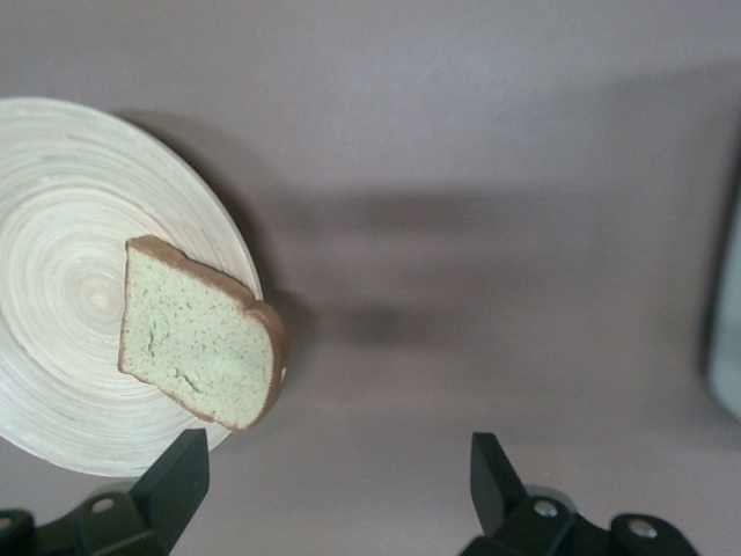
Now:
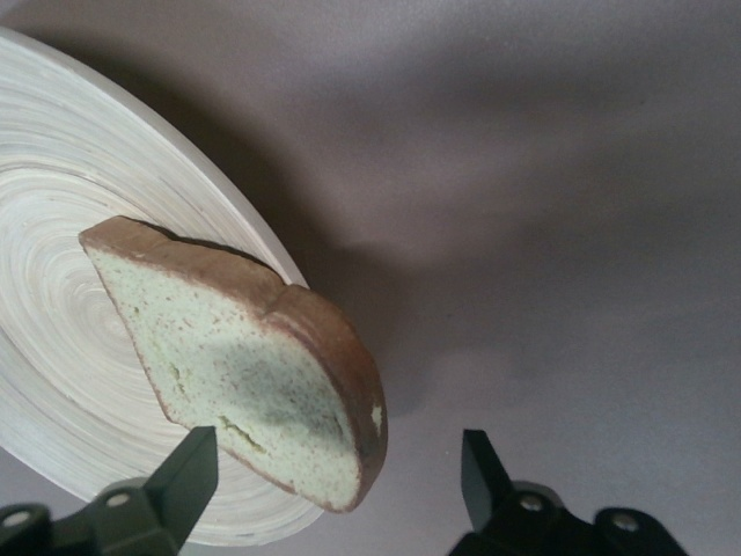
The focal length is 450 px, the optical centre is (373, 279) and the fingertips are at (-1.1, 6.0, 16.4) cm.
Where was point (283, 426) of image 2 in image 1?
[226, 373]
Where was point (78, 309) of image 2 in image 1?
[74, 281]
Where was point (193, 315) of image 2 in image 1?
[197, 302]
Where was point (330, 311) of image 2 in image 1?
[277, 315]
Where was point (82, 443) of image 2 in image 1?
[14, 383]
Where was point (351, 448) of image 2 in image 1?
[267, 386]
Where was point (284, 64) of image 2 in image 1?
[267, 179]
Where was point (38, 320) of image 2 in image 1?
[31, 281]
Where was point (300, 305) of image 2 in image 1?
[265, 309]
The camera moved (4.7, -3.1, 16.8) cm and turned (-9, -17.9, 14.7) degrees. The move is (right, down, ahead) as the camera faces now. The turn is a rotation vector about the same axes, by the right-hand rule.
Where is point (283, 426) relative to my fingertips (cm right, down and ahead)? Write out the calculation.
In image 1: (226, 373)
Lens distortion: small
With the camera's turn undone = (226, 373) rotated by (9, 17.9, -14.7) degrees = (390, 313)
Disparity in y = 313 - 426 = -113 px
Pixels from centre = 313 - 279 = 34 px
Depth = (focal length * move down - pixels from centre * move ahead) / disparity = (450 * (-3.1) - 34 * 16.8) / (-113) = (-1395 - 571.2) / (-113) = -1966.2 / (-113) = 17.4 cm
Right of the camera = (x - centre x) * depth / focal length = (283 - 373) * 17.4 / 450 = -3.5 cm
Down from the camera = (y - centre y) * depth / focal length = (426 - 279) * 17.4 / 450 = 5.7 cm
From the fingertips = (right, down, depth) - fingertips = (-3.5, 5.7, 17.4) - (-1.1, 6.0, 16.4) = (-2.4, -0.3, 1.0) cm
Would closing now pinch that exact spot? maybe
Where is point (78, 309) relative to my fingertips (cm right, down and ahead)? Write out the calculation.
In image 1: (74, 281)
Lens distortion: small
With the camera's turn undone = (74, 281) rotated by (9, 17.9, -14.7) degrees = (246, 264)
Disparity in x = 246 - 78 = 168 px
Pixels from centre = 246 - 373 = -127 px
Depth = (focal length * move right - pixels from centre * move ahead) / disparity = (450 * 4.7 - (-127) * 16.8) / 168 = (2115 - (-2133.6)) / 168 = 4248.6 / 168 = 25.3 cm
Right of the camera: about -16.8 cm
Down from the camera: about 1.7 cm
From the fingertips = (right, down, depth) - fingertips = (-16.8, 1.7, 25.3) - (-1.1, 6.0, 16.4) = (-15.7, -4.3, 8.9) cm
Would closing now pinch that exact spot? no
